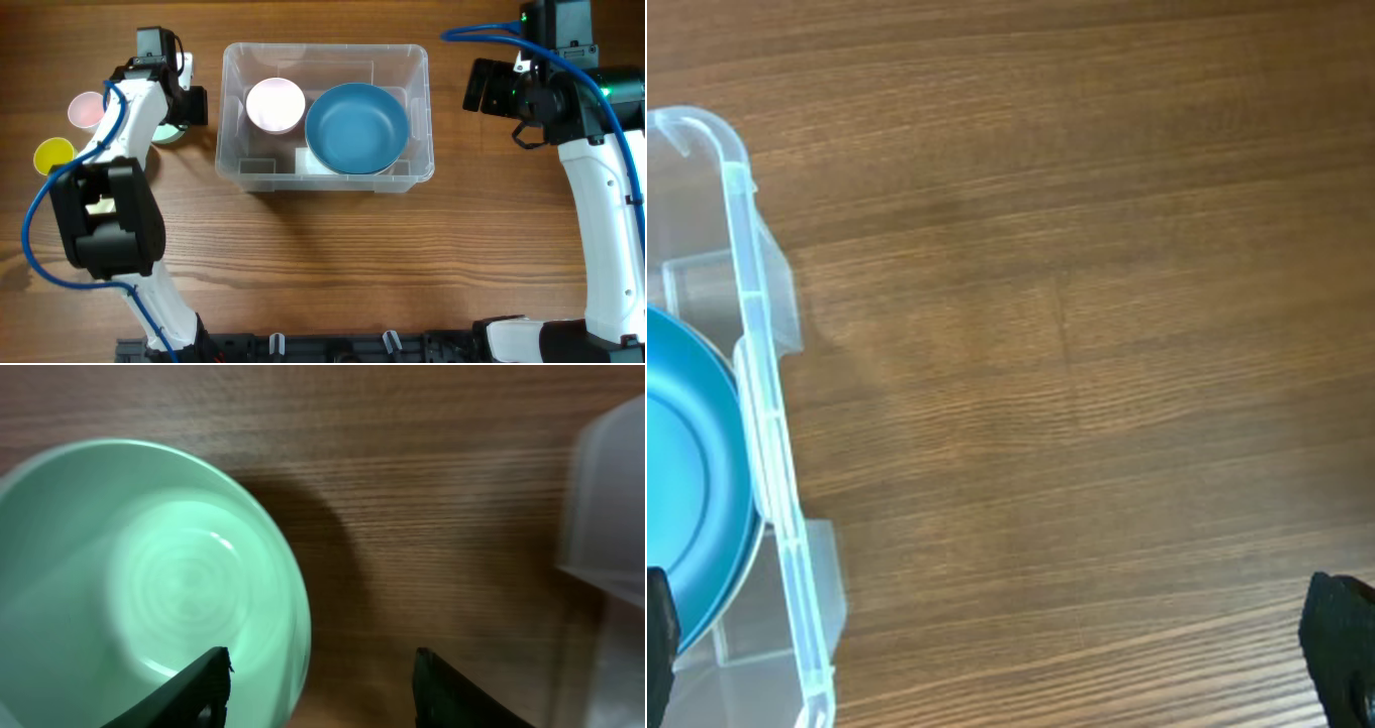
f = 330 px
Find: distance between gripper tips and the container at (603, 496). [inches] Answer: 5.3 in.
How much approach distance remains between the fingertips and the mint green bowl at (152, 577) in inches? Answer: 2.2 in.
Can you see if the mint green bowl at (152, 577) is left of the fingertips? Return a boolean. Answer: True
